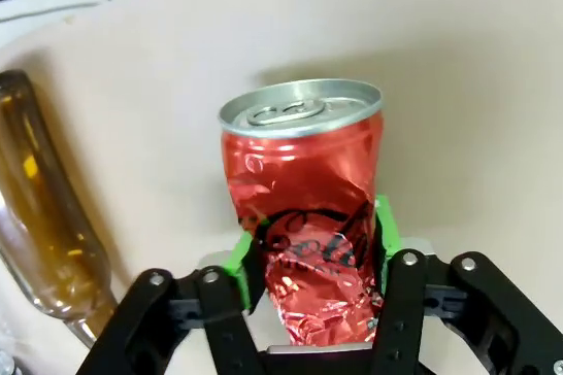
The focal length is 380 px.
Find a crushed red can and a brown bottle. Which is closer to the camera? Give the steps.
Crushed red can: pixel (300, 140), depth ≈ 11.3 cm
Brown bottle: pixel (30, 212), depth ≈ 16.0 cm
Comparison: 11.3 < 16.0
Answer: crushed red can
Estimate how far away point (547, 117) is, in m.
0.134
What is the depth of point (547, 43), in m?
0.125
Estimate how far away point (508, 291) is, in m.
0.086
